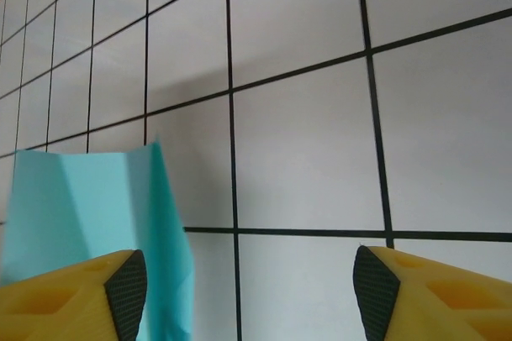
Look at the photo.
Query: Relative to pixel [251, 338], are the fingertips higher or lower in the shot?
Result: The fingertips are higher in the shot.
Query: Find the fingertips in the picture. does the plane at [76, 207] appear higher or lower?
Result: In the picture, the plane at [76, 207] appears higher than the fingertips.
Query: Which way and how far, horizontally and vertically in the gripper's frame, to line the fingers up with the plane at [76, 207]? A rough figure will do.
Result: It's 10 centimetres left and 5 centimetres down in the gripper's frame.
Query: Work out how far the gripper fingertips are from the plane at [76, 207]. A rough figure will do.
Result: It's 14 centimetres.
